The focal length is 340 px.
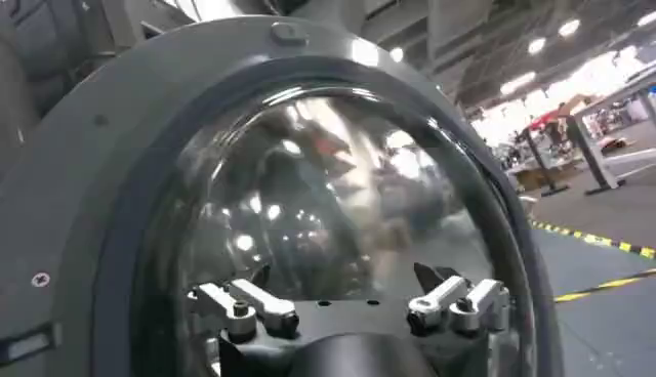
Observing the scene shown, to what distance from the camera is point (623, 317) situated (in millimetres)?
1124

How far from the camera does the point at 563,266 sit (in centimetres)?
182.3

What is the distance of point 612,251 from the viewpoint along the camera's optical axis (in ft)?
5.65

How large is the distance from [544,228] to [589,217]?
380mm

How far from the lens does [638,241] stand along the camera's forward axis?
1723 mm

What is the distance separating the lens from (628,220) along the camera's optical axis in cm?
212.6

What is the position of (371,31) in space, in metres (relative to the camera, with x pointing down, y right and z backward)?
(-2.945, 0.775, -6.141)

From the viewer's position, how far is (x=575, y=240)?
2.21m

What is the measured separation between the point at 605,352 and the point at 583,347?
6.9 centimetres

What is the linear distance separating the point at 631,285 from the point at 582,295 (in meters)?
0.17

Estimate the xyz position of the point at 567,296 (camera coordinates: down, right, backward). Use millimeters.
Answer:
(449, 1033, -1453)

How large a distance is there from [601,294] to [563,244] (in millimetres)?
1027

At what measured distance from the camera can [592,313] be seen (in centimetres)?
121.9

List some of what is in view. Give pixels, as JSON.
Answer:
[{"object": "domed glass", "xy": [338, 206]}]

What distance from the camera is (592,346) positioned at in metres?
1.03
